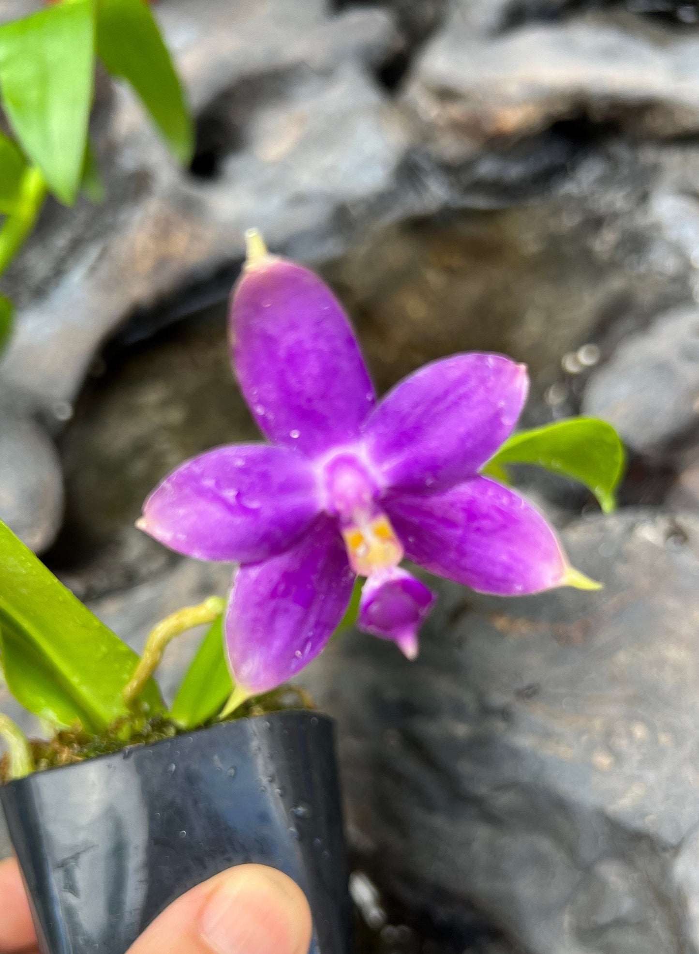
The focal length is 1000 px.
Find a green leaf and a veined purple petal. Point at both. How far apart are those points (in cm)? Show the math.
Green leaf: at (569, 454), depth ≈ 13.9 cm
Veined purple petal: at (298, 357), depth ≈ 12.8 cm
Difference across the image ≈ 3.9 cm
Depth difference = 13.9 − 12.8 = 1.1 cm
Straight-line distance = √(difference across the image² + depth difference²) = √(3.9² + 1.1²) = 4.1 cm
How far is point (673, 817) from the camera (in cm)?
14.8
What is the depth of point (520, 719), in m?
0.17
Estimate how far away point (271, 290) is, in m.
0.12
